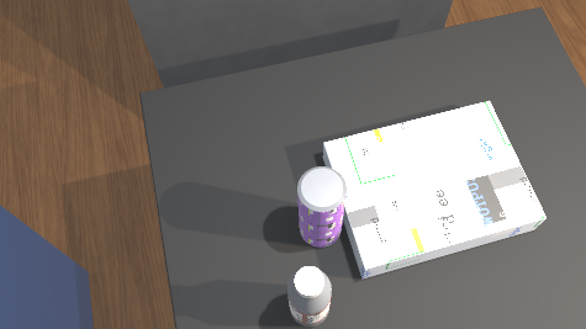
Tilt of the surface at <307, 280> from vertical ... 90 deg
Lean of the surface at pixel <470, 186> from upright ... 90 deg
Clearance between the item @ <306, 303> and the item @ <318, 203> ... 49mm
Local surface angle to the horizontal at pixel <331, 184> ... 0 deg
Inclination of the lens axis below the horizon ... 65 deg
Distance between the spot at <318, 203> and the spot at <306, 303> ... 103mm
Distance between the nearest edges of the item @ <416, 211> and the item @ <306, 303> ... 48mm
